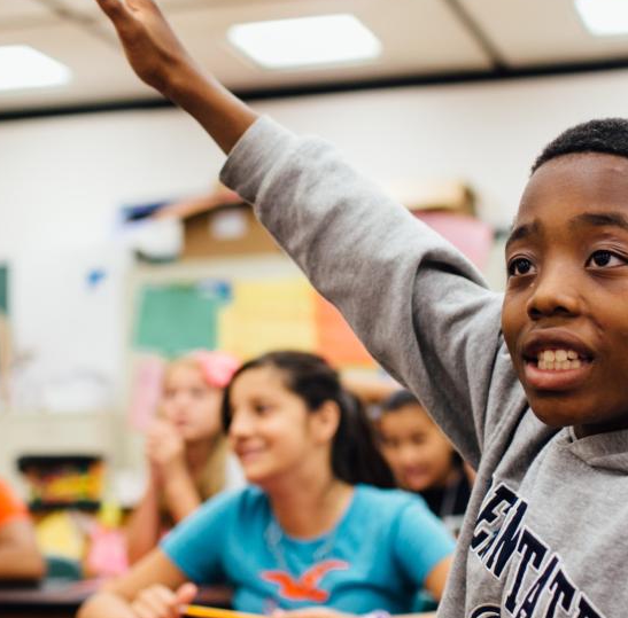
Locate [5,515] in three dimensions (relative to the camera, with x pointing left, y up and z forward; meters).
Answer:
(0.82, -0.55, 3.41)

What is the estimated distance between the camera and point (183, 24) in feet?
14.0

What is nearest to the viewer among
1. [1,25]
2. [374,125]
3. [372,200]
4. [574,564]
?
[574,564]

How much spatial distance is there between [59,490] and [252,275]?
45.9 inches

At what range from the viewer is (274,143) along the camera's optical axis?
1.20 meters

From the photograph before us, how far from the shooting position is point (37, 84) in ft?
16.4

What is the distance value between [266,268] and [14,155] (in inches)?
52.8

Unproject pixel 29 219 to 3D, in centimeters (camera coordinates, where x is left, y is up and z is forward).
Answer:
(122, 39, 550)

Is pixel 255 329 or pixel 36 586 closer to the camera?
pixel 36 586

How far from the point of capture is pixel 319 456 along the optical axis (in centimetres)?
250

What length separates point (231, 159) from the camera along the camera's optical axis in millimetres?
1212

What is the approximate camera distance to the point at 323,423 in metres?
2.56

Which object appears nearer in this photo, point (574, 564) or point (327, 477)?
point (574, 564)

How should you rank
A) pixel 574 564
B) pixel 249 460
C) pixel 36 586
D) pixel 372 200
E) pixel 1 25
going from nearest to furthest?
pixel 574 564
pixel 372 200
pixel 249 460
pixel 36 586
pixel 1 25

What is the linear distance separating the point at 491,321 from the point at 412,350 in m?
0.08

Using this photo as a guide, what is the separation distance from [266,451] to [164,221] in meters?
2.87

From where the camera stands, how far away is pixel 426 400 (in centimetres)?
112

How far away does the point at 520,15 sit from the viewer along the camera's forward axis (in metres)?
4.21

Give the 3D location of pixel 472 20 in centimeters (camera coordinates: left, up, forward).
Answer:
(-53, 96, 426)

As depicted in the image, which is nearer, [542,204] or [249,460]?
[542,204]

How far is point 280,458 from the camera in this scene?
8.02ft

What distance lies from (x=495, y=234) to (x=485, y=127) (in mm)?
420

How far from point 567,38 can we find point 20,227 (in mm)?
2462
